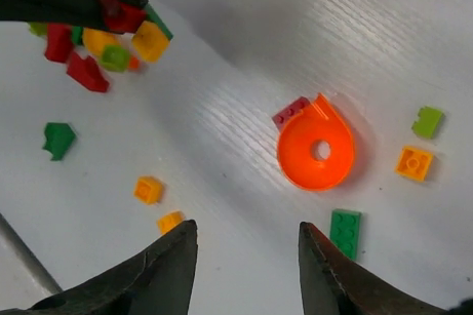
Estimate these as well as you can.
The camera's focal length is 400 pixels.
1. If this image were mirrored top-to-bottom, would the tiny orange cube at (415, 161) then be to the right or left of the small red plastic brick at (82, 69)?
Right
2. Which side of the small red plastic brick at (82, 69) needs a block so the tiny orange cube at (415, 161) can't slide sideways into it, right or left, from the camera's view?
Right
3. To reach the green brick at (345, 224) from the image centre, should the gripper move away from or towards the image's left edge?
Away from
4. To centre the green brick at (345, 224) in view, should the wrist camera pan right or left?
Right
